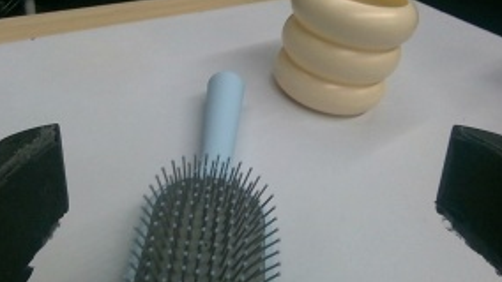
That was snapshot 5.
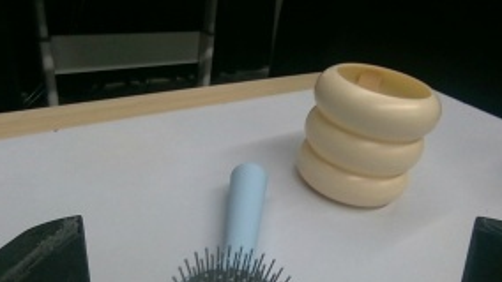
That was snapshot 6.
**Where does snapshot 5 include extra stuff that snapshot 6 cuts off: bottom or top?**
bottom

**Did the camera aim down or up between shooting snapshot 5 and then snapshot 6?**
up

